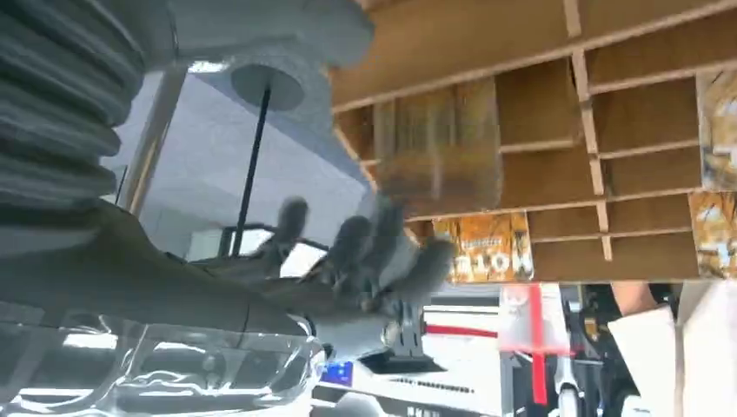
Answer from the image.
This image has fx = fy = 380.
estimated 3D distance, the printed card @ column 482, row 248 to pixel column 627, row 396 (centimeters): 199.2
camera-to-printed card @ column 482, row 248 distance (centimeters): 21.3
deeper of pixel column 627, row 396 and pixel column 477, row 50: pixel column 627, row 396
camera range to pixel column 654, row 335 (centimeters): 72.7
the box @ column 538, row 103 depth from viewpoint (centimeters): 15.7
range the box @ column 538, row 103 to pixel column 470, row 268 (centimeters): 9.8
